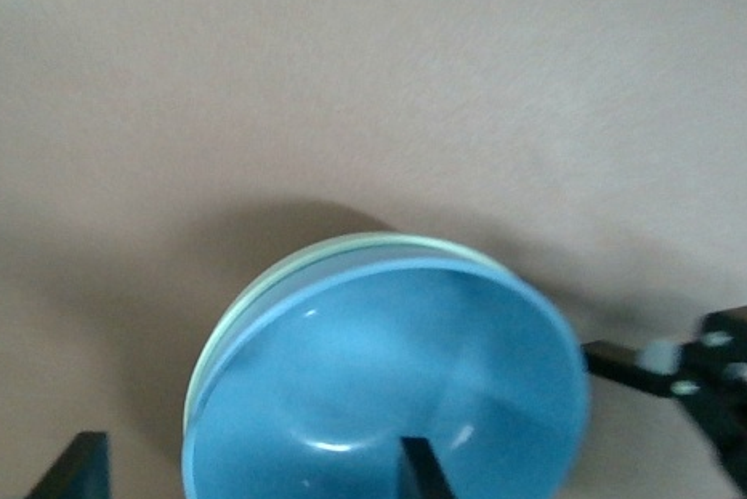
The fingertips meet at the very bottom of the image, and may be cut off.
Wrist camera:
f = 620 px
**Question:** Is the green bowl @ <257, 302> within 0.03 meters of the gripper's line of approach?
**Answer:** no

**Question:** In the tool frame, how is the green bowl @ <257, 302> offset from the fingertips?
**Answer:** 0.001 meters to the right, then 0.046 meters up, then 0.013 meters forward

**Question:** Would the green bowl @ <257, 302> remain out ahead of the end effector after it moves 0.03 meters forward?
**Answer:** no

